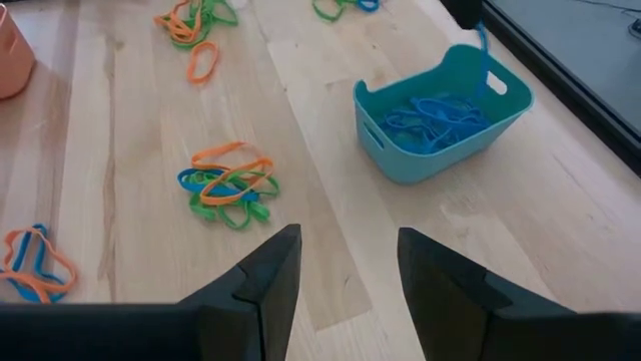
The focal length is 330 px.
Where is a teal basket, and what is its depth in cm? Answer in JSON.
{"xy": [453, 78], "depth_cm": 35.3}
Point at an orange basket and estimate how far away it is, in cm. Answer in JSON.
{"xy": [16, 53], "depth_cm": 35.7}
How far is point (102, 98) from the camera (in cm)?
36.7
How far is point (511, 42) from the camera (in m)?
0.42
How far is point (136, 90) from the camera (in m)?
0.37
